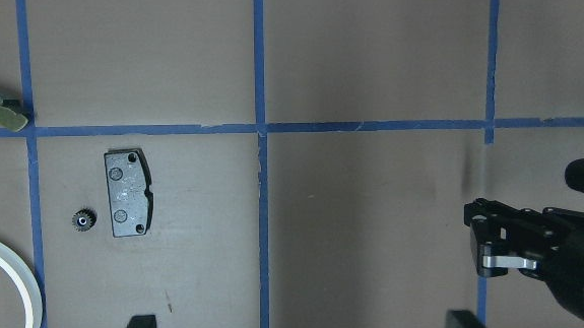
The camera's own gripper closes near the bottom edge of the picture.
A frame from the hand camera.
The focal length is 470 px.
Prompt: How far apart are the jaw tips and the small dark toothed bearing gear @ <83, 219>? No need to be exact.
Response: 15in

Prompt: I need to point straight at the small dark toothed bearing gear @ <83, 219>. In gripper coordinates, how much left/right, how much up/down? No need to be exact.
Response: 8in left / 2in down

